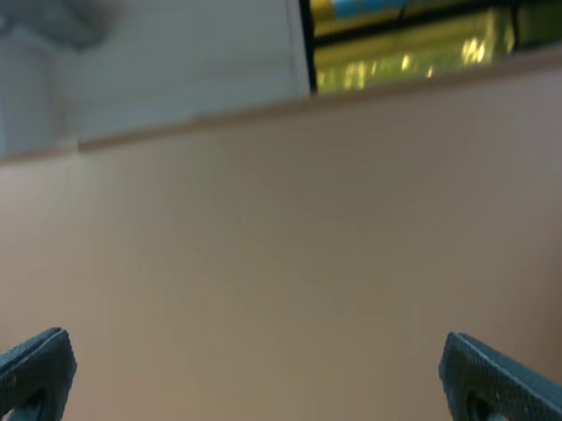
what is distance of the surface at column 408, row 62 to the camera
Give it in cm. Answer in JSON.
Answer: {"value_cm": 213.2}
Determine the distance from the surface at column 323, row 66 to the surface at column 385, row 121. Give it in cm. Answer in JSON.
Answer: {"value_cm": 169.1}
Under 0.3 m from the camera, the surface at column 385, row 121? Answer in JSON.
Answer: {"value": false}
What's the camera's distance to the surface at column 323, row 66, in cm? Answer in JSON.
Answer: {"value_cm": 218.9}
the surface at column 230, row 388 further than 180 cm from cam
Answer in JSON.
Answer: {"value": false}
